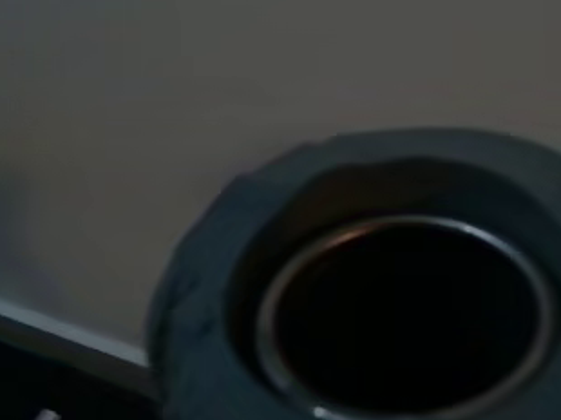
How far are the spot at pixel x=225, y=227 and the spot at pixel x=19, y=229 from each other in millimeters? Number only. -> 582
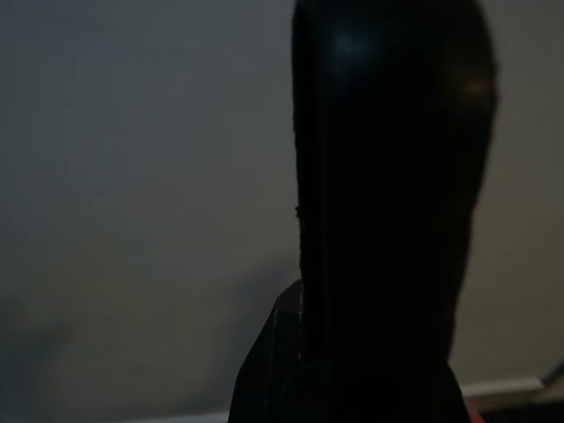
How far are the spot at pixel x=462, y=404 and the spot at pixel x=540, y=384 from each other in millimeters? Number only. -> 965
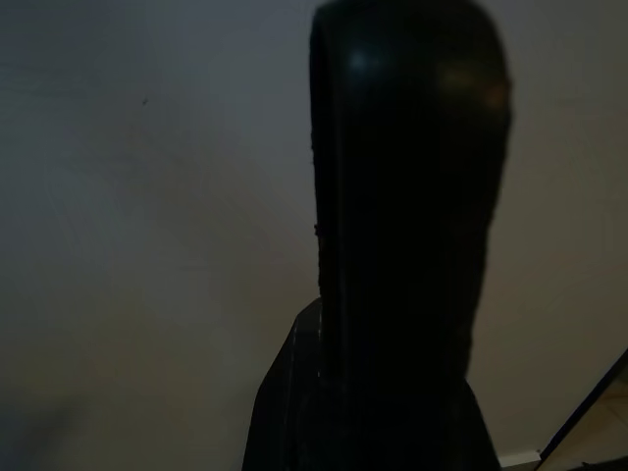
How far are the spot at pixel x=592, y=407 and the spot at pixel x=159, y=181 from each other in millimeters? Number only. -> 896
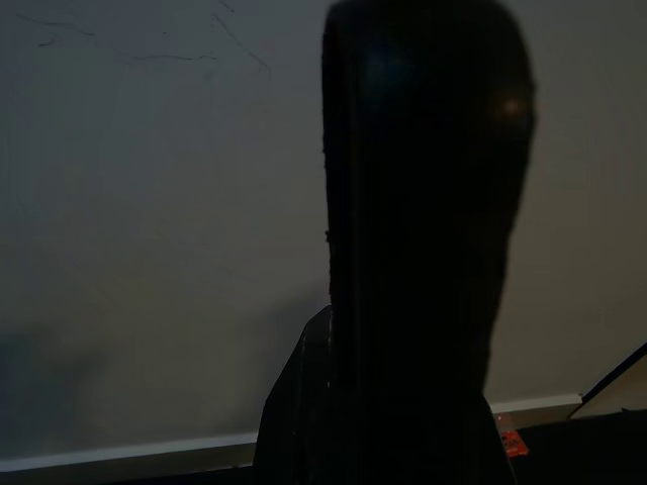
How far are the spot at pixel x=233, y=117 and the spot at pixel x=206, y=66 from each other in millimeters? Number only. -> 41
